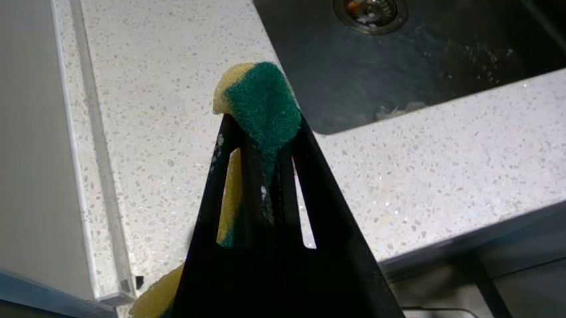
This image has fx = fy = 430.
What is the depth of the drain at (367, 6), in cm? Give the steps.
Real size: about 12.0 cm
Edges: (334, 6), (406, 6)
Apparent size = 406 - 334 = 72 px
Distance = focal length * real size / apparent size = 430 * 12.0 / 72 = 71.7 cm
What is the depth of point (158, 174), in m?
0.335
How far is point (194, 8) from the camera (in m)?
0.409
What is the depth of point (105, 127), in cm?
35.2
